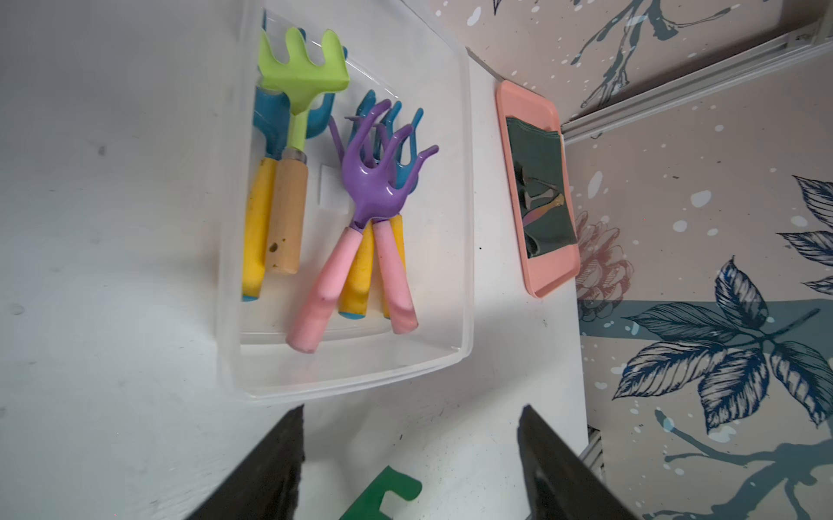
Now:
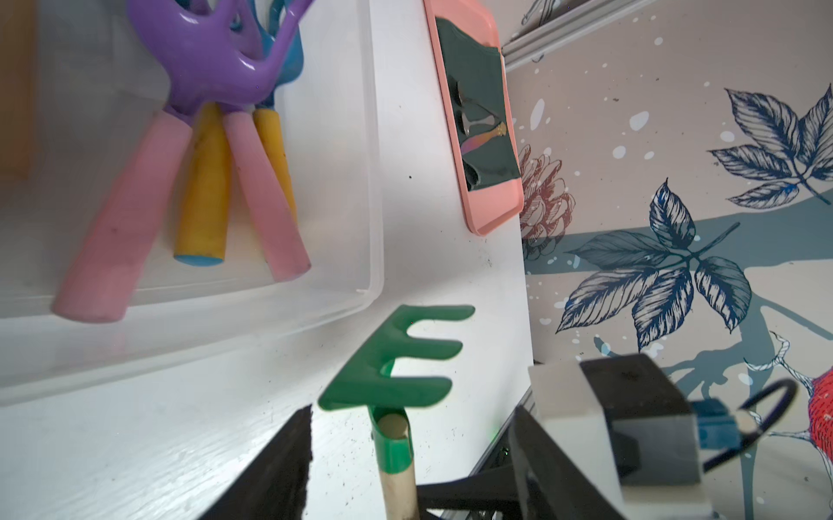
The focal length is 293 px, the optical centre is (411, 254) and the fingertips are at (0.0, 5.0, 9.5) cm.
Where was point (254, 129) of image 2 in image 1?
[391, 231]
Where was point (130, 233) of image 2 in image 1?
[328, 301]
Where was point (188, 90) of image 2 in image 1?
[362, 213]
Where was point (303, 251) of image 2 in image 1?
[414, 313]
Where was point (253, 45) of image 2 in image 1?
[392, 173]
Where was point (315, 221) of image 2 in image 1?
[416, 287]
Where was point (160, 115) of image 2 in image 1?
[348, 230]
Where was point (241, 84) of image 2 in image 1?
[388, 205]
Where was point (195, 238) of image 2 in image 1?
[352, 301]
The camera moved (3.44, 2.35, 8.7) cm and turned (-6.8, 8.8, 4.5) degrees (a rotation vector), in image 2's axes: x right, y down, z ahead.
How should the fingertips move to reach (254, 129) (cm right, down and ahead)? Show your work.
Match in image 1: (391, 231)
Lens distortion: small
Without the rotation = (391, 231) rotated by (6.8, -8.8, -4.5) degrees = (341, 198)
Disparity in x = 341 − 254 = 87 px
Pixels from centre = 341 − 411 = -70 px
Depth = (focal length × move right − pixels from centre × move ahead) / disparity = (293 × 3.44 − (-70) × 8.7) / 87 = (1007.92 − (-609)) / 87 = 1616.92 / 87 = 18.6 cm
Right of the camera ≈ -10.0 cm
Down from the camera ≈ -7.4 cm
From the fingertips = (right, down, depth) − fingertips = (-10.0, -7.4, 18.6) − (0.0, 5.0, 9.5) = (-10.0, -12.4, 9.1) cm
Would the fingertips close on that exact spot? no
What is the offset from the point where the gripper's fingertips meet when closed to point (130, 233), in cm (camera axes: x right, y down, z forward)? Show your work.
Match in image 1: (328, 301)
Lens distortion: small
Without the rotation = (328, 301) rotated by (6.8, -8.8, -4.5) degrees = (281, 276)
Disparity in x = 281 − 130 = 151 px
Pixels from centre = 281 − 411 = -130 px
Depth = (focal length × move right − pixels from centre × move ahead) / disparity = (293 × 3.44 − (-130) × 8.7) / 151 = (1007.92 − (-1131)) / 151 = 2138.92 / 151 = 14.2 cm
Right of the camera = (x − centre x) × depth / focal length = (130 − 411) × 14.2 / 293 = -13.6 cm
Down from the camera = (y − centre y) × depth / focal length = (233 − 254) × 14.2 / 293 = -1.0 cm
From the fingertips = (right, down, depth) − fingertips = (-13.6, -1.0, 14.2) − (0.0, 5.0, 9.5) = (-13.6, -6.0, 4.7) cm
Would the fingertips close on that exact spot? no
